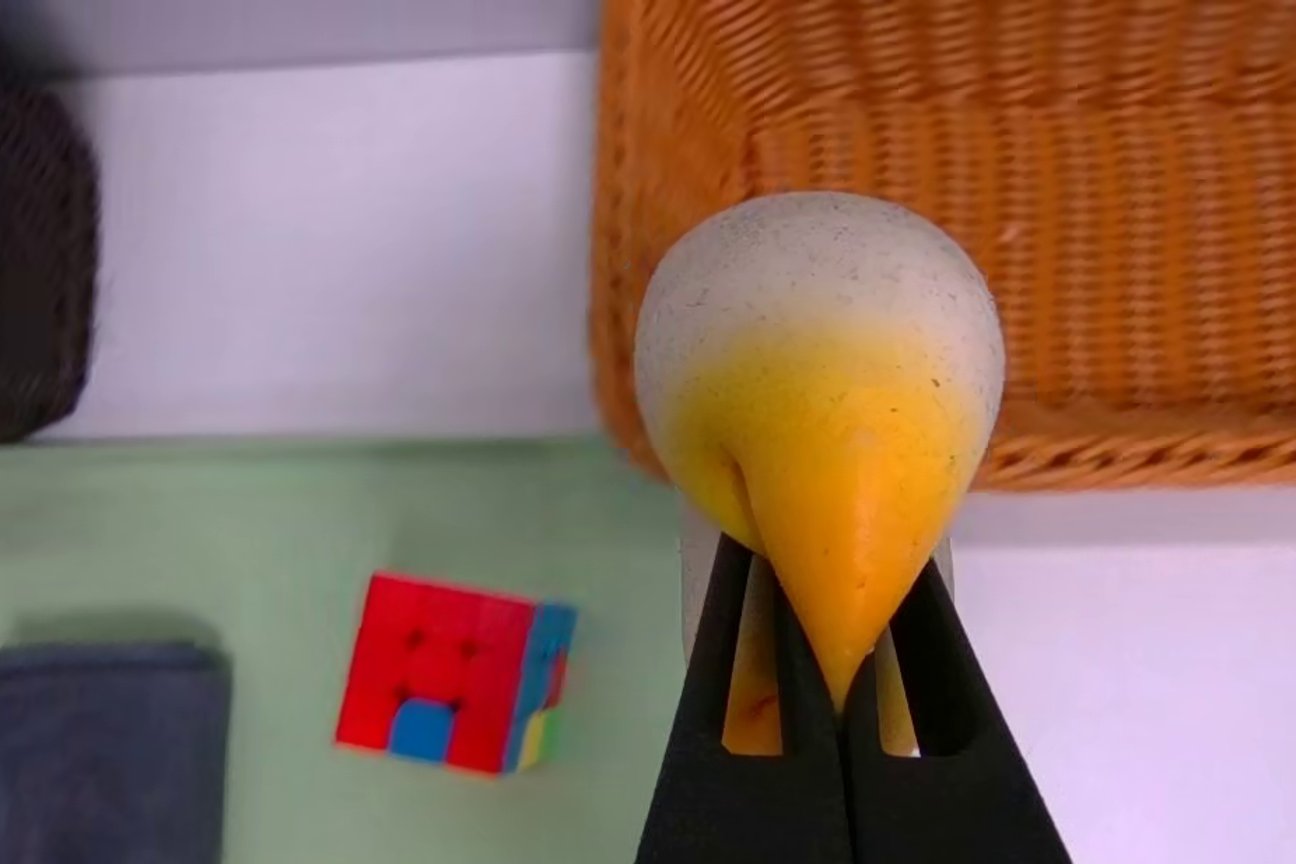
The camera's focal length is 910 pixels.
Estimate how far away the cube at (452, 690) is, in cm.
27.6
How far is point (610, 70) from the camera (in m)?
0.28
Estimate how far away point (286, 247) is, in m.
0.38
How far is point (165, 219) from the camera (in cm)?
38.5
